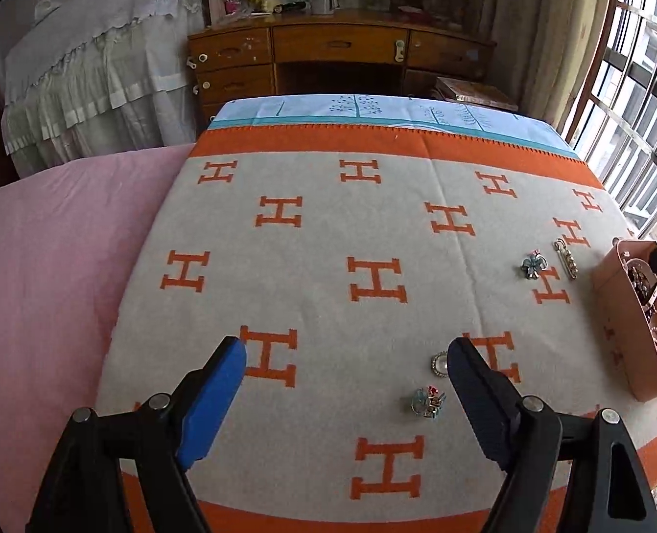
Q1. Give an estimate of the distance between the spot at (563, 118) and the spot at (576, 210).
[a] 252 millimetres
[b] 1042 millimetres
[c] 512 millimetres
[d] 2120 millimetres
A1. c

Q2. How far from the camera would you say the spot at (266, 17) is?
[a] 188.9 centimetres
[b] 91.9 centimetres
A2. b

